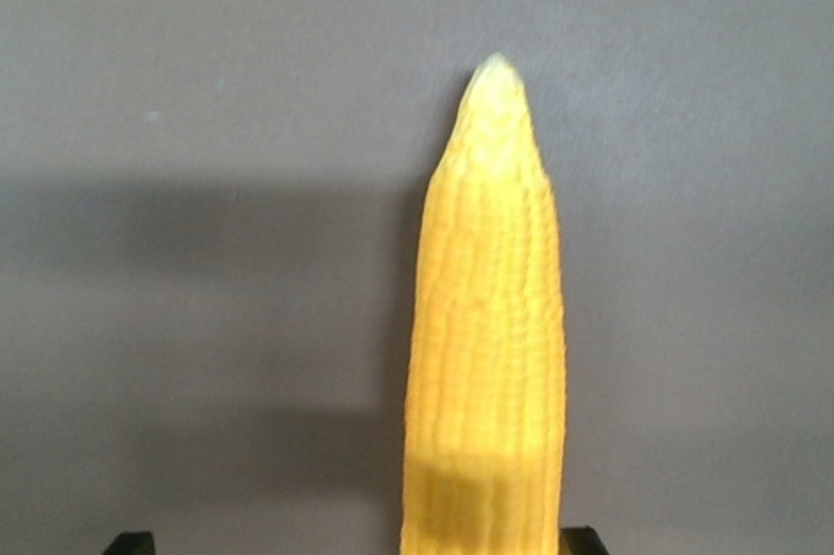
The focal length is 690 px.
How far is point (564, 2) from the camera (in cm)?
21.0
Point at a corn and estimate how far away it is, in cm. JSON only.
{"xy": [485, 398], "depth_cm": 18.2}
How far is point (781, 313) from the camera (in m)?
0.23
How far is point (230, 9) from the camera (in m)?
0.21
